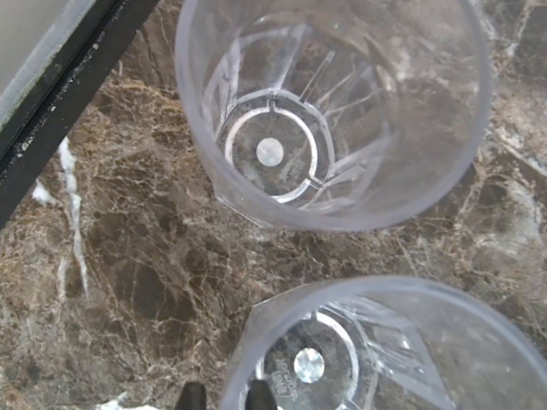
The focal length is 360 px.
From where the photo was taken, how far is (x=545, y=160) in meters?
0.21

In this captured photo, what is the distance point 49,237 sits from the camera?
0.16 m

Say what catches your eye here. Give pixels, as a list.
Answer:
- clear glass (383, 408)

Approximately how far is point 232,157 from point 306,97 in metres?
0.05

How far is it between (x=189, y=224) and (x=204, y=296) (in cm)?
3.2

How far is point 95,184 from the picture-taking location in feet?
0.54

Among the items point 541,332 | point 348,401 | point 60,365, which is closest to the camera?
point 60,365

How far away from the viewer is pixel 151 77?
0.18 meters

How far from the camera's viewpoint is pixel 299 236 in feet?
0.60

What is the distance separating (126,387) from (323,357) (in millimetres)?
89

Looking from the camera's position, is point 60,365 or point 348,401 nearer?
point 60,365

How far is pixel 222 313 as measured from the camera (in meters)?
0.17

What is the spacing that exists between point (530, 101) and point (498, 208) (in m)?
0.06

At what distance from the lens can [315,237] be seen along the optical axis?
0.18 meters

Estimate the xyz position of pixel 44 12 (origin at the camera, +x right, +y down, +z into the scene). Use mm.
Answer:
(-135, -106, 196)

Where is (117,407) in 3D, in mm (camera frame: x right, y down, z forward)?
(-69, 83, 153)

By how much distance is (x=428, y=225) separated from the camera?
0.644ft

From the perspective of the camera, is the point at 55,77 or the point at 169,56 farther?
the point at 55,77
